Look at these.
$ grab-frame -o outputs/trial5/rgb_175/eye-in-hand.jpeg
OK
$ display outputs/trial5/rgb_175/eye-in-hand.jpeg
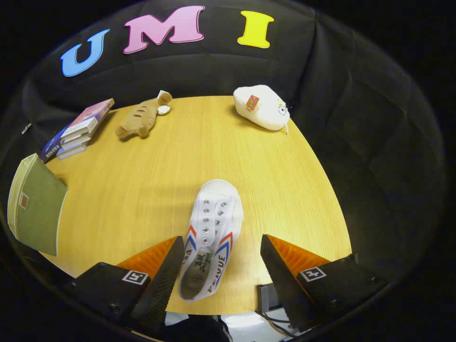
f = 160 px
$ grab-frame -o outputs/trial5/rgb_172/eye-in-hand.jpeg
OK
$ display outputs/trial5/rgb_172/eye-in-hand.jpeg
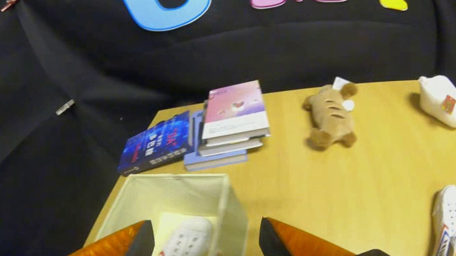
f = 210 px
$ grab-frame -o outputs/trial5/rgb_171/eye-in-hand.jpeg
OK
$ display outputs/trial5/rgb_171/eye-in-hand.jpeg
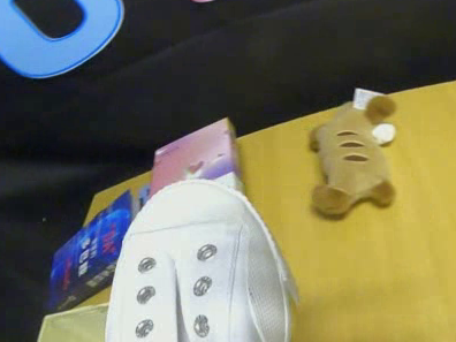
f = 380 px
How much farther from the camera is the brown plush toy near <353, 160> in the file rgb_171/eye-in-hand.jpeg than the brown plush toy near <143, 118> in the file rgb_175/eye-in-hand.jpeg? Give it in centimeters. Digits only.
11.9

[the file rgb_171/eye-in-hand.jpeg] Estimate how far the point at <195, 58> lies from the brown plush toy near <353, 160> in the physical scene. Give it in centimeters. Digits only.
41.9

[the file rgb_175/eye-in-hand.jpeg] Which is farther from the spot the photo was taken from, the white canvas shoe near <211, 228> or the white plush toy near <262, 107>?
white plush toy

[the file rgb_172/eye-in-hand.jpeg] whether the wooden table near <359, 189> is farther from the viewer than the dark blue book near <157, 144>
Nope.

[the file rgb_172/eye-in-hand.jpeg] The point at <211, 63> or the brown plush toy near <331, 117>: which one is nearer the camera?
brown plush toy near <331, 117>

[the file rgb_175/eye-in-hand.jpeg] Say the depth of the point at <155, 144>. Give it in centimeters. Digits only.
40.7

